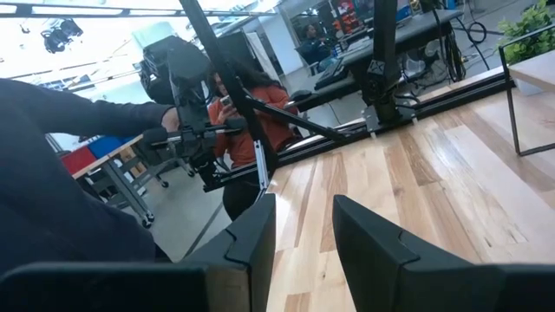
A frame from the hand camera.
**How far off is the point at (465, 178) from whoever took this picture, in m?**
0.46 m

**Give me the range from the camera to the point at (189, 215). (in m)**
3.08 m

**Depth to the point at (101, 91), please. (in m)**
4.12 m

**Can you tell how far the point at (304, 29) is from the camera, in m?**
4.59 m

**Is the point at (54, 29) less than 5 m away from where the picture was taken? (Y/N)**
Y

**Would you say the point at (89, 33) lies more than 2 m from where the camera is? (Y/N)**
Y

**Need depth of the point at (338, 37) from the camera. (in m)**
4.17 m

